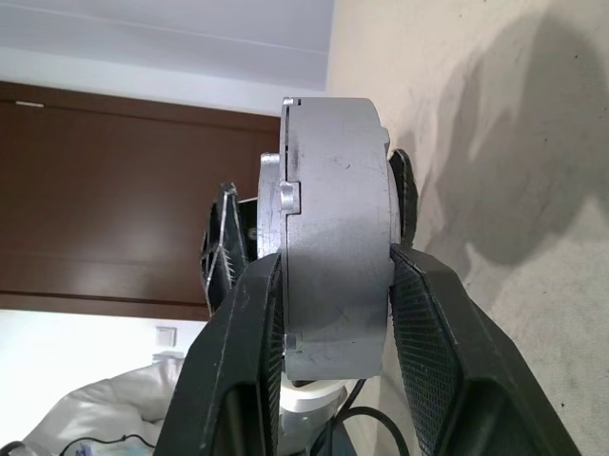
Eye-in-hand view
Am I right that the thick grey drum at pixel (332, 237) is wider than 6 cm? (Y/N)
N
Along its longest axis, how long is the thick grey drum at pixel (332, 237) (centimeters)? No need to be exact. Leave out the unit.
8
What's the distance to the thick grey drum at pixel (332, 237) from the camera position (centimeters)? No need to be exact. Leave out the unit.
9
